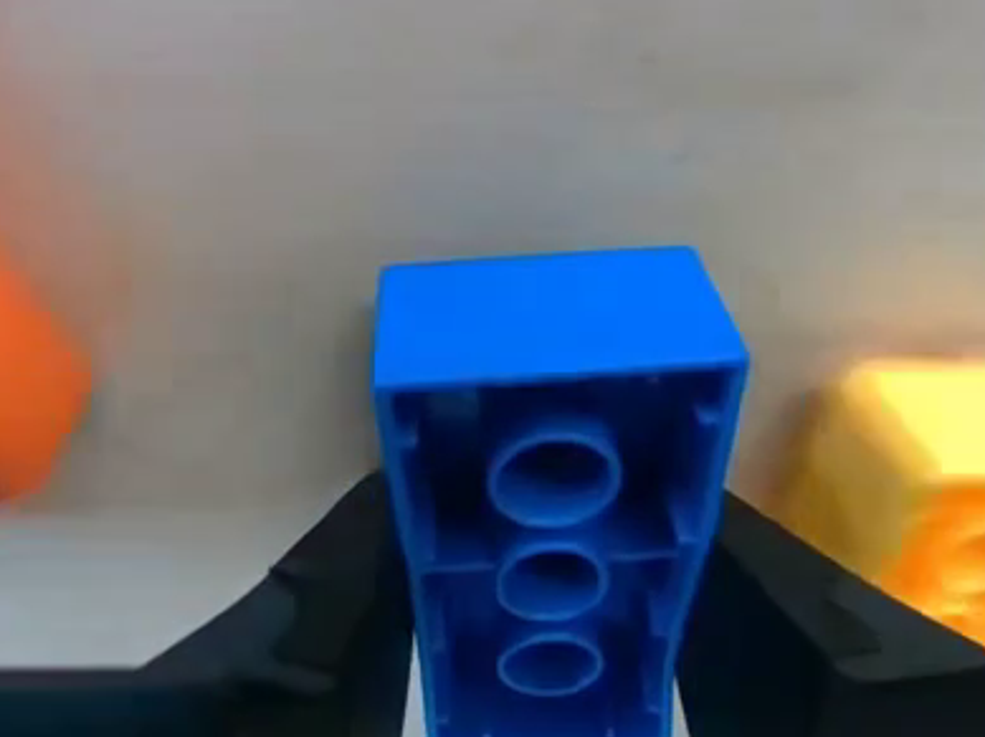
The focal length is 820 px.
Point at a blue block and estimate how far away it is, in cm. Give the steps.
Pixel: (560, 365)
Endpoints: (397, 513), (720, 491)
Size in pixels = √((720 − 397)² + (513 − 491)²) = 324 px
Physical size ≈ 3.1 cm
Depth = focal length × physical size ÷ size in pixels = 820 × 3.1 ÷ 324 = 7.8 cm
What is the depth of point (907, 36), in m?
0.084
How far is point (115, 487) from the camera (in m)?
0.109
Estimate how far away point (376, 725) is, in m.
0.078
